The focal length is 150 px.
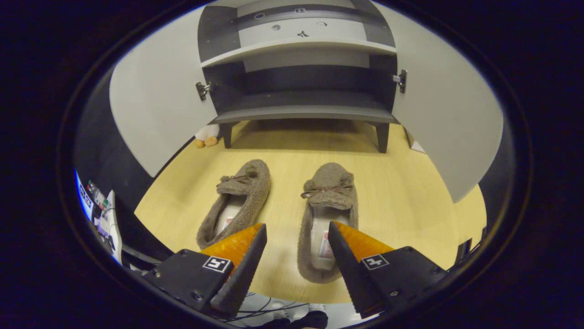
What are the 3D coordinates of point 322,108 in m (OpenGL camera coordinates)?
(0.066, 0.147, -0.295)

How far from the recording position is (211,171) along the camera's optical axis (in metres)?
0.36

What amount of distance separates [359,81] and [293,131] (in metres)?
0.35

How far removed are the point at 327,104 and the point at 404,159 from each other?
263 millimetres

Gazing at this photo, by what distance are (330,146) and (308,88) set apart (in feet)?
0.96

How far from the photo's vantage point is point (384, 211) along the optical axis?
222mm

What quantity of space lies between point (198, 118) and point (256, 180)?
0.23m

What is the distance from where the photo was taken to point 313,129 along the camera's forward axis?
1.510 ft

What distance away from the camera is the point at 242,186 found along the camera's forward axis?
0.22m

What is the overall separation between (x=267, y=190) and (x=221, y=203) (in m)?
0.09

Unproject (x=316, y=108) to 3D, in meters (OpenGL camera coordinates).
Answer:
(0.055, 0.150, -0.301)

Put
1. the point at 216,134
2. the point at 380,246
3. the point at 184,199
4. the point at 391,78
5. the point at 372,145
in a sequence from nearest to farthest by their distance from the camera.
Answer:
the point at 380,246, the point at 391,78, the point at 184,199, the point at 372,145, the point at 216,134

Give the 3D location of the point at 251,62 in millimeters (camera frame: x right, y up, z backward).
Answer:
(-169, 486, -428)

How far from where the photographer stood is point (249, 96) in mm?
478

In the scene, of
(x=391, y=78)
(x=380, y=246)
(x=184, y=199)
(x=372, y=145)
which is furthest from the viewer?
(x=372, y=145)

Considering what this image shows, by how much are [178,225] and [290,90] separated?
23.41 inches

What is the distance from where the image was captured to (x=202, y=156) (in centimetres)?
42.8

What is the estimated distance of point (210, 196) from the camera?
11.70 inches

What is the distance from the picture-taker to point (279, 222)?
0.24m

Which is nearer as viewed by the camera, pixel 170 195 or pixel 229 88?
pixel 170 195

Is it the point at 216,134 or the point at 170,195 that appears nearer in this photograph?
the point at 170,195

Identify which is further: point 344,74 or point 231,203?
point 344,74

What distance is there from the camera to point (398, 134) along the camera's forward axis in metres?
0.40
